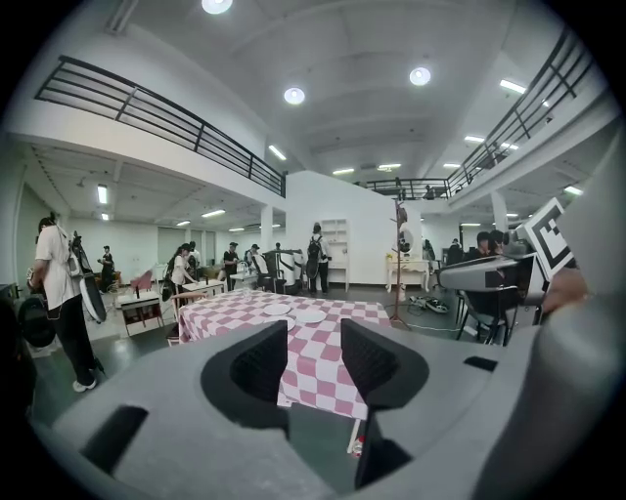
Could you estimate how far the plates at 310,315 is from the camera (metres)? 0.73 meters.
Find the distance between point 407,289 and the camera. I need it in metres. 3.37 meters.
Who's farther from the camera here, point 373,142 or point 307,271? Point 373,142.
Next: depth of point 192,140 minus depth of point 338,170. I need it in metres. -5.87 meters.
